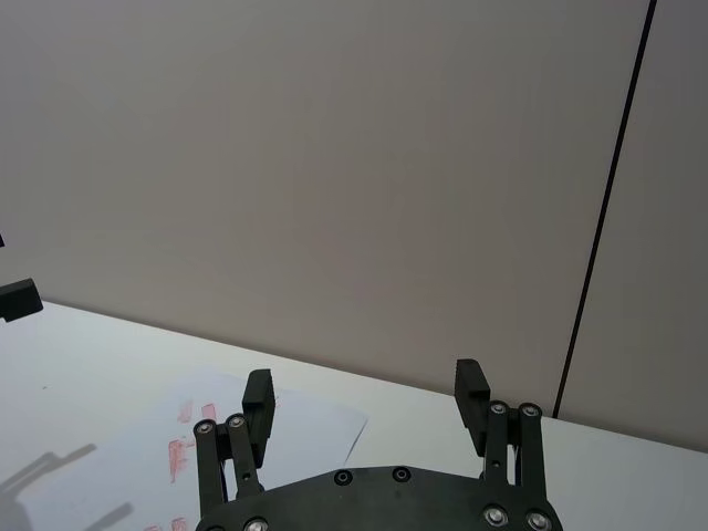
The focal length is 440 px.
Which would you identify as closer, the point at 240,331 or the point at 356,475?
the point at 356,475

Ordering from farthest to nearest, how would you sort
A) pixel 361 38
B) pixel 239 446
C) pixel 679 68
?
pixel 361 38 → pixel 679 68 → pixel 239 446

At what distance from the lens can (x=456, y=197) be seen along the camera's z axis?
1.459 ft

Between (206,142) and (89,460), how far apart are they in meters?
0.350

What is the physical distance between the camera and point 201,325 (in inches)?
23.03

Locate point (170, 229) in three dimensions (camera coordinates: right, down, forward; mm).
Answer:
(-240, -46, 562)

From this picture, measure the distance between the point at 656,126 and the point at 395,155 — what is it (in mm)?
235

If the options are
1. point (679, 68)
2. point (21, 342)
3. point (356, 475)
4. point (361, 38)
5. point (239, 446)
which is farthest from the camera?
point (21, 342)

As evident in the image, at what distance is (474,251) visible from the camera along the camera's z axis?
1.486 feet

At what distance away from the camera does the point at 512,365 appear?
1.542 feet

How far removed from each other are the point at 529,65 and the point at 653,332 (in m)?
0.282

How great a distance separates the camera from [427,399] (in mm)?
456

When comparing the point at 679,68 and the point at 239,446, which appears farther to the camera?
the point at 679,68

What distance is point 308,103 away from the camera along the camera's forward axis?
0.465 m

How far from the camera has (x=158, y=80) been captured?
0.513 meters

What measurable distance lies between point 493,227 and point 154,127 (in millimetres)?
419

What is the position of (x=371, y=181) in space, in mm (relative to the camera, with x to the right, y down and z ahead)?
(16, -89, 467)

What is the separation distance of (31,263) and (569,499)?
76.5 cm

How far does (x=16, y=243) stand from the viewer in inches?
25.90

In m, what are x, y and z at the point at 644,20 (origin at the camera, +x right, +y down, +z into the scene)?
(0.240, -0.204, 0.359)

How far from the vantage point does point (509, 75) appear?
1.321 feet

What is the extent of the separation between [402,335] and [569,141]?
26.4 centimetres

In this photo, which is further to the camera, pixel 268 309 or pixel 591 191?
pixel 268 309
